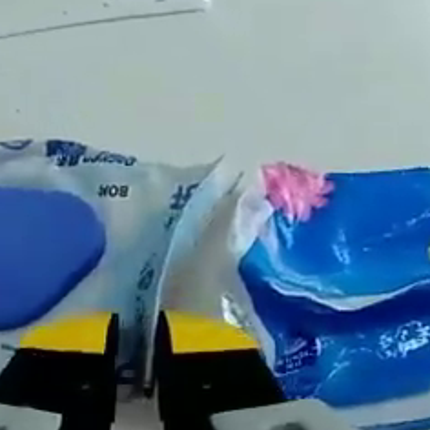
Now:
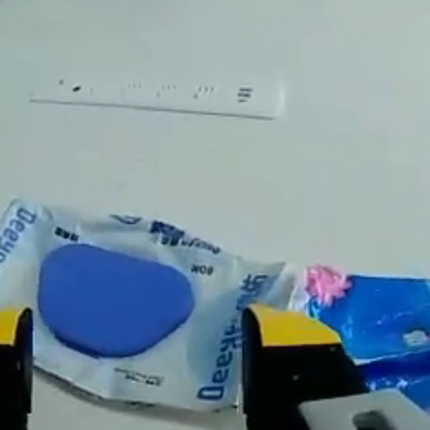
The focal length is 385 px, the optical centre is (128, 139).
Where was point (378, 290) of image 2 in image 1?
[374, 190]
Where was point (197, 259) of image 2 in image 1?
[105, 178]
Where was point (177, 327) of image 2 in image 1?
[85, 274]
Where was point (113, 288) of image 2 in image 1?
out of view
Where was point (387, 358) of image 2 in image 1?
[417, 286]
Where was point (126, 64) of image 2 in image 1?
out of view
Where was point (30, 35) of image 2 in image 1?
out of view
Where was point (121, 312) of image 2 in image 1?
[4, 264]
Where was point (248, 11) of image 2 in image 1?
out of view
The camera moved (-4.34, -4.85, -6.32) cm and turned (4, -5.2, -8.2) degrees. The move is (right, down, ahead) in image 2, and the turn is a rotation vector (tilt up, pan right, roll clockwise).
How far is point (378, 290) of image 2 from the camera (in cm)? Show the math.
Match in image 1: (374, 190)
Lens distortion: too large to triangulate
Depth by eye ≈ 18.7 cm
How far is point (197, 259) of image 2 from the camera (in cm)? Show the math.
Match in image 1: (105, 178)
Lens distortion: too large to triangulate
Depth by eye ≈ 24.2 cm
